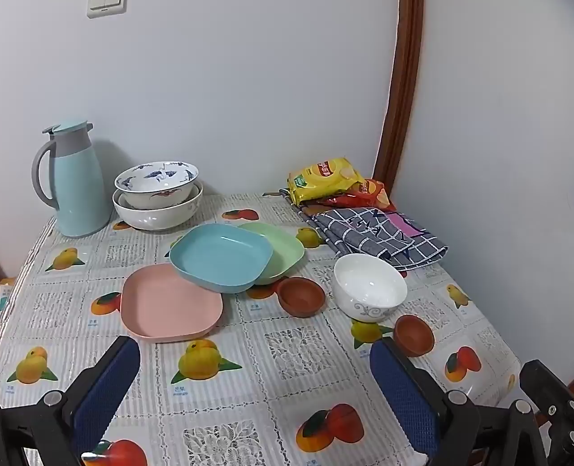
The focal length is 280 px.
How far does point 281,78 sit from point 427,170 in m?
0.47

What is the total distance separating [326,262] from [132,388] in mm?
387

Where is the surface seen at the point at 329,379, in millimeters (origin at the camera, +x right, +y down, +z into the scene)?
(57, 179, 306)

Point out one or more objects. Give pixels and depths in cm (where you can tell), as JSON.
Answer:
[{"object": "white bowl", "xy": [369, 286], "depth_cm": 44.8}, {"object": "green plate", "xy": [283, 247], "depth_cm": 52.4}, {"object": "folded checked cloth", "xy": [377, 234]}, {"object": "fruit-print table", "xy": [260, 397], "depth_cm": 27.2}, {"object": "blue plate", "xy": [221, 256], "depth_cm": 42.1}, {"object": "light blue thermos jug", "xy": [72, 182], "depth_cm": 40.7}]

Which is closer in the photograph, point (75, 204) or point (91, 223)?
point (75, 204)

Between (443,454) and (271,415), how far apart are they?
0.26 m

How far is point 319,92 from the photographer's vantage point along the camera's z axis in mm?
675

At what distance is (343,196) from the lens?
2.240 feet

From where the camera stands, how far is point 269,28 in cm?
53.6

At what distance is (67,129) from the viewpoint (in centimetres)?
36.0

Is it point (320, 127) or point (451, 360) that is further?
point (320, 127)

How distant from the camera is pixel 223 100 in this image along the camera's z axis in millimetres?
592

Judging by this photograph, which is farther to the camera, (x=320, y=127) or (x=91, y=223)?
(x=320, y=127)

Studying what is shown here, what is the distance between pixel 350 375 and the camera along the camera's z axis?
314 millimetres

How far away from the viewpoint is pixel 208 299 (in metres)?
0.37

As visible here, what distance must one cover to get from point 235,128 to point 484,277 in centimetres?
72.5

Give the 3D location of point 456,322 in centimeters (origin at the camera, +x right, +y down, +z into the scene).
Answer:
(31.1, 15.0, 41.0)

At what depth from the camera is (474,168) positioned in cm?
57.0
